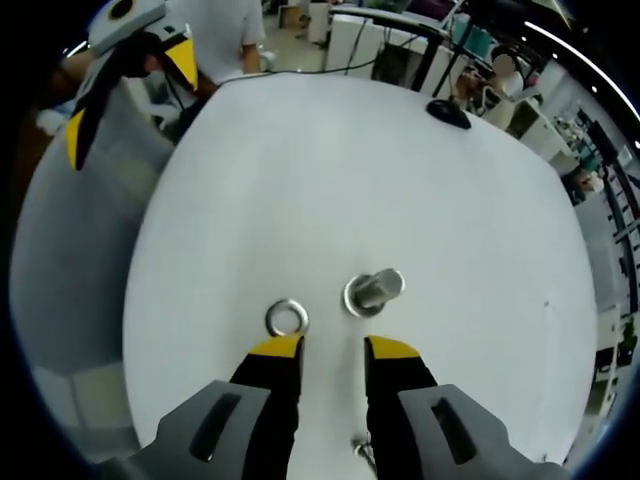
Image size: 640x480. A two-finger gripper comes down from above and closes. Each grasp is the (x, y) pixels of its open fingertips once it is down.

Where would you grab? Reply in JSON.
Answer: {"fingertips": [[364, 254], [383, 332]]}

